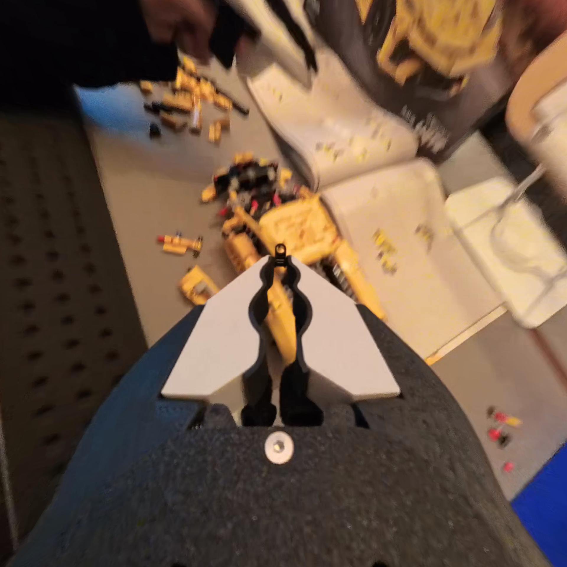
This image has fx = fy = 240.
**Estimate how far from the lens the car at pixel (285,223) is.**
Around 23.1cm.

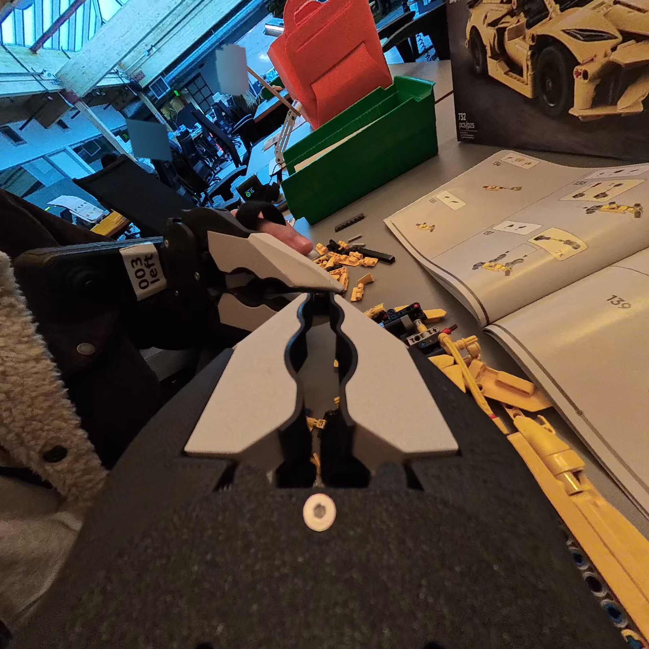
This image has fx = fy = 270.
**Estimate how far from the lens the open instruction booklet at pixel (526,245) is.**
Around 23.7cm.

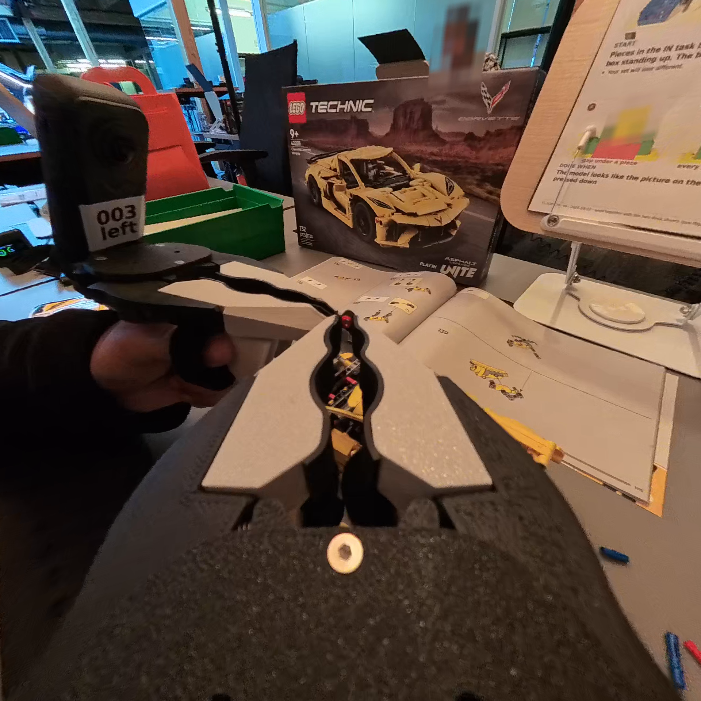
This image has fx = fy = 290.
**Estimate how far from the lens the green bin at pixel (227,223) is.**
Around 51.4cm.

